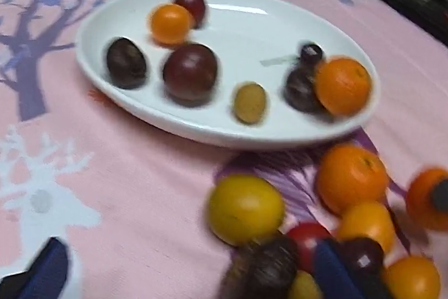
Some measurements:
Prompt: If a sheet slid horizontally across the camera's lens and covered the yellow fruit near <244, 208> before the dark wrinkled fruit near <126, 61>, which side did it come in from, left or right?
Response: right

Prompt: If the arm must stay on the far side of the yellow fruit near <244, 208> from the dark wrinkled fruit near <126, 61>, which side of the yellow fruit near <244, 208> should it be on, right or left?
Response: right

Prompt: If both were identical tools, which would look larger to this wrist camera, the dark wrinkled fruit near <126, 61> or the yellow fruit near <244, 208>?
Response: the yellow fruit

